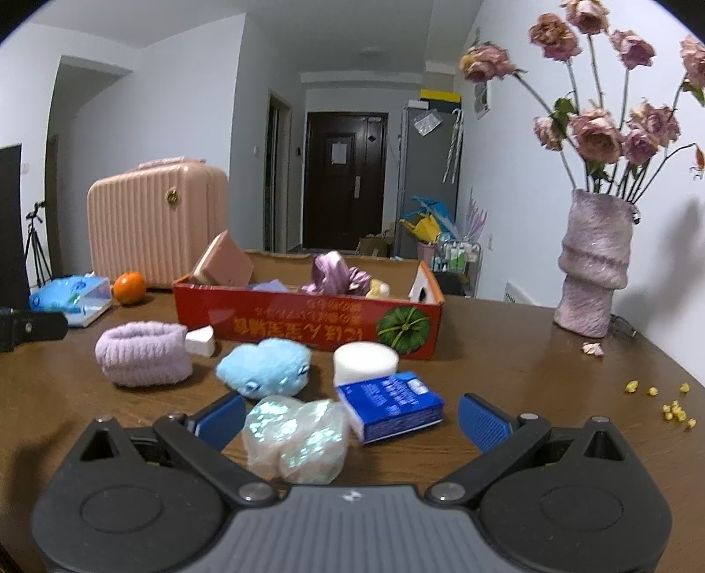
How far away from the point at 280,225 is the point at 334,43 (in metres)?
2.40

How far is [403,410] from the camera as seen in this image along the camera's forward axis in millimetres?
245

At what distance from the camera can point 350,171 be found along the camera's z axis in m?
4.50

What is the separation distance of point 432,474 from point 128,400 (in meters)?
0.28

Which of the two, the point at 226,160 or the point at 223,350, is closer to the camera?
the point at 223,350

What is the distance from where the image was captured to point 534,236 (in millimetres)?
1159

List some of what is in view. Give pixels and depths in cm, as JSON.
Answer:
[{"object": "blue tissue pack", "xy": [390, 406], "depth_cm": 25.1}, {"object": "blue plush", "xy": [265, 368], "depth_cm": 27.5}, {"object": "white wedge sponge", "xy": [201, 344], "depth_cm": 34.8}, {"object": "white foam cylinder", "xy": [365, 362], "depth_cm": 30.3}, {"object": "iridescent wrapped puff", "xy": [298, 437], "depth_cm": 17.9}, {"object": "red cardboard box", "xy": [309, 326], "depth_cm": 37.1}]

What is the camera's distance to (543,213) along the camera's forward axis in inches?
42.19

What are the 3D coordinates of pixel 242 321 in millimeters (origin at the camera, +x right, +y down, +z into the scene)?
(-133, 3, 377)

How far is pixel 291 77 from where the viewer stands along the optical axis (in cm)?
339.0

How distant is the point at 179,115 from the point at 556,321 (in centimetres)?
328.6

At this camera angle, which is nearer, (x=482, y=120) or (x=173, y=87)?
(x=482, y=120)

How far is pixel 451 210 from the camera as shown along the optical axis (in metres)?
2.88

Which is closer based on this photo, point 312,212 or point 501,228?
point 501,228

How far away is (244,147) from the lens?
2688 mm

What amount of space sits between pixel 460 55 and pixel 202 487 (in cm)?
382.4

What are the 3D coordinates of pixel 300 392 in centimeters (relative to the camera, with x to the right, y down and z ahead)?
(-5.0, 7.0, 30.5)

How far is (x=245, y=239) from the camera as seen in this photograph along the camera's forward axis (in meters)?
3.09
